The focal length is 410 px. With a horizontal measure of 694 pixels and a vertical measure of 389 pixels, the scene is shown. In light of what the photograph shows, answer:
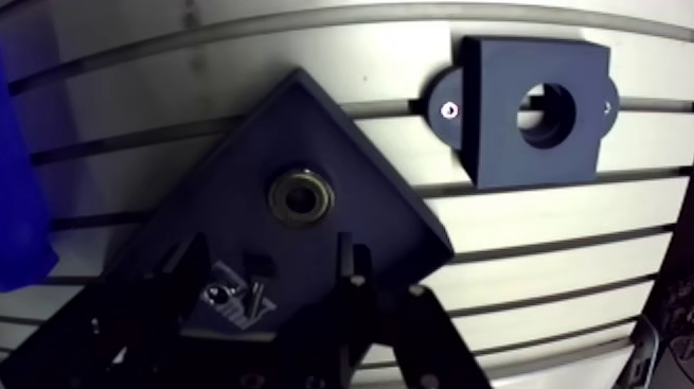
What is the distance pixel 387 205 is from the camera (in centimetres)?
22.6

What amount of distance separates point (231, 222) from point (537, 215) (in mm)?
188

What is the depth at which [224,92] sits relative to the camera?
198 mm

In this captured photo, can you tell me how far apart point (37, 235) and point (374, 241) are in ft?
0.724

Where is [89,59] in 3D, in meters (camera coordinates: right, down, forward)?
(-0.147, -0.078, 0.189)

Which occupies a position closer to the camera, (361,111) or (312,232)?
(361,111)

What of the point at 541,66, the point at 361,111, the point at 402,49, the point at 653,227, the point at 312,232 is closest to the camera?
the point at 541,66

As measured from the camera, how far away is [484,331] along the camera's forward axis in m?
0.284

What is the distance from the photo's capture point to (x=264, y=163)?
21.3 cm

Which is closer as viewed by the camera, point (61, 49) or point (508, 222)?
point (61, 49)

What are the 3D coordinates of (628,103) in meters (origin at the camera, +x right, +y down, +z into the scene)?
(0.178, -0.059, 0.207)

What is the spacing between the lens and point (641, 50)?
7.35 inches

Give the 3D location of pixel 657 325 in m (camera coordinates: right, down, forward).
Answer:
(1.706, 0.705, 1.656)

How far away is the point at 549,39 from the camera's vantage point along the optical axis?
173 mm

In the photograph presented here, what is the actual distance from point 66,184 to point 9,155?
4.6 centimetres

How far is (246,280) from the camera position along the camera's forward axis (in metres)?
0.242

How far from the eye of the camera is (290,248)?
0.237 meters

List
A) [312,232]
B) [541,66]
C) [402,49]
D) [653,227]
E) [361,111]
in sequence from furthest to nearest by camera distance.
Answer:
[653,227], [312,232], [361,111], [402,49], [541,66]

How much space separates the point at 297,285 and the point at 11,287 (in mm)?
183

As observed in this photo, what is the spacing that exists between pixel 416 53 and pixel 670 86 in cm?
17.6

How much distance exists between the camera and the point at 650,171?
23.0cm

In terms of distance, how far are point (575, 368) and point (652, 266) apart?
116 mm
